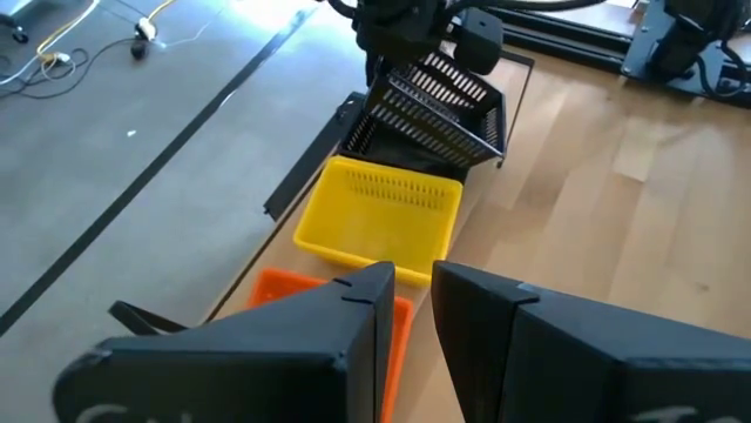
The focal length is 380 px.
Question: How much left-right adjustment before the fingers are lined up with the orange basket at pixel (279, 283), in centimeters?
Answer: 11.3 cm to the left

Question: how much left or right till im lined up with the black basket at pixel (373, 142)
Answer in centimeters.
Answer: 1.9 cm to the left

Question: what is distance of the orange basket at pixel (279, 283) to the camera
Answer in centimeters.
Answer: Roughly 39.0 cm

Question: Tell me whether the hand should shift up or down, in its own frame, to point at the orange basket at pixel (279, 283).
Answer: Down

